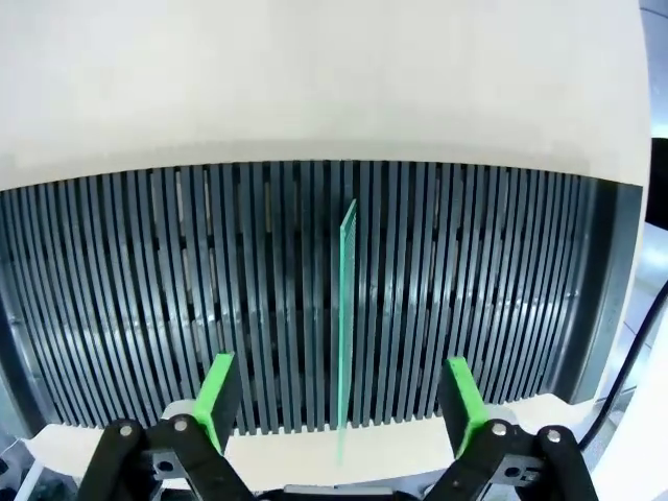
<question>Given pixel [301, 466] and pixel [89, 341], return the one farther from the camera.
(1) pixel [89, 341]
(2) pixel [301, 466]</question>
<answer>(2)</answer>
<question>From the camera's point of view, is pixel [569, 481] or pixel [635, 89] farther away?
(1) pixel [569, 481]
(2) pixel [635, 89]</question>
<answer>(2)</answer>
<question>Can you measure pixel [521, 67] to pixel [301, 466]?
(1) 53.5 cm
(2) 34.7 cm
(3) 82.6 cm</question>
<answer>(2)</answer>
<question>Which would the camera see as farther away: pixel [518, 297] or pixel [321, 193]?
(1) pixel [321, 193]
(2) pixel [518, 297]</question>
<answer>(2)</answer>
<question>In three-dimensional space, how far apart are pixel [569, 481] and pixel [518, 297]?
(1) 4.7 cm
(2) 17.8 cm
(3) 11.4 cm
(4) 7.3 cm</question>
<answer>(2)</answer>
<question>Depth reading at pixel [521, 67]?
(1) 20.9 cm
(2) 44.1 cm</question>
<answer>(1)</answer>
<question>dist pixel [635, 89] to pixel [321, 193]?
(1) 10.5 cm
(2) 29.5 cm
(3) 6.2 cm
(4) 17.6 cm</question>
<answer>(2)</answer>
